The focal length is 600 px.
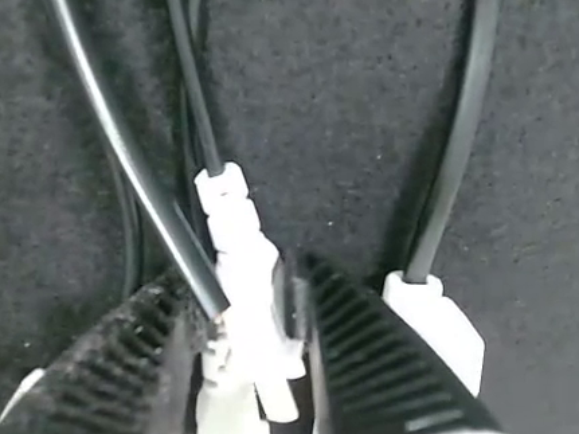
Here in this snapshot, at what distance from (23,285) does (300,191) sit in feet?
0.193

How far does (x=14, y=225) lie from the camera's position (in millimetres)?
117

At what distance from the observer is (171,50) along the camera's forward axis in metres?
0.107

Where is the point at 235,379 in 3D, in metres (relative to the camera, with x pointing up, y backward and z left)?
(-0.034, -0.128, 0.011)

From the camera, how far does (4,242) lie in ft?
0.388

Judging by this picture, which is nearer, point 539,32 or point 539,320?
point 539,32

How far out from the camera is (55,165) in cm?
11.3

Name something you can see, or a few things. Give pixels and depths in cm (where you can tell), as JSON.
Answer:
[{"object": "white plug", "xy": [246, 313], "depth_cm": 12.1}, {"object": "black cable", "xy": [137, 179]}]

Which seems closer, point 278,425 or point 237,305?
point 237,305

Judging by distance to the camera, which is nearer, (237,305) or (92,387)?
(92,387)

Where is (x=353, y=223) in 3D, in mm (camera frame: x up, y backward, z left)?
(-1, -130, -14)

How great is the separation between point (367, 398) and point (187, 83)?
0.062 meters

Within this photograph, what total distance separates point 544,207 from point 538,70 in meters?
0.033

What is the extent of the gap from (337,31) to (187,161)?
3.8 centimetres

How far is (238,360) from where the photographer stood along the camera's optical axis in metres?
0.125

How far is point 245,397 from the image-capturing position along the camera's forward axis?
130 millimetres

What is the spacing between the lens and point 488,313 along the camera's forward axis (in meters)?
0.149

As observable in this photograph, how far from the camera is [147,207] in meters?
0.106
